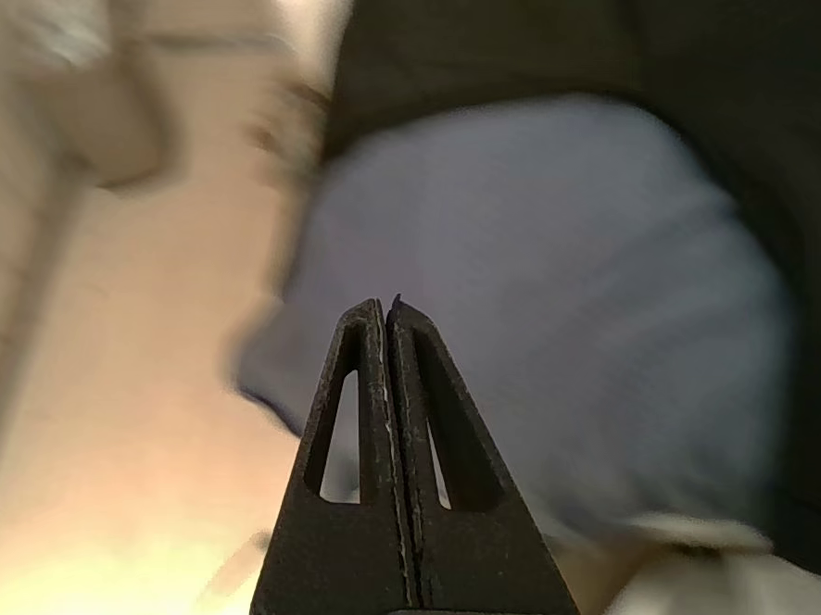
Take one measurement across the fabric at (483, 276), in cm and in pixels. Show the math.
Physical size ≈ 30.7 cm
Edges: (310, 203), (779, 402)
Size in pixels = √((779 - 310)² + (402 - 203)²) = 509 px
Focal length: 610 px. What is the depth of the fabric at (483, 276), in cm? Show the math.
Depth = focal length × physical size / size in pixels = 610 × 30.7 / 509 = 36.8 cm
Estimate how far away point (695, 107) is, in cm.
35.2
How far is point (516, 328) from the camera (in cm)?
36.0
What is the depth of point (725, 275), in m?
0.340
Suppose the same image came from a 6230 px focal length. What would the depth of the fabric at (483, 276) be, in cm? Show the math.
Depth = focal length × physical size / size in pixels = 6230 × 30.7 / 509 = 375.8 cm
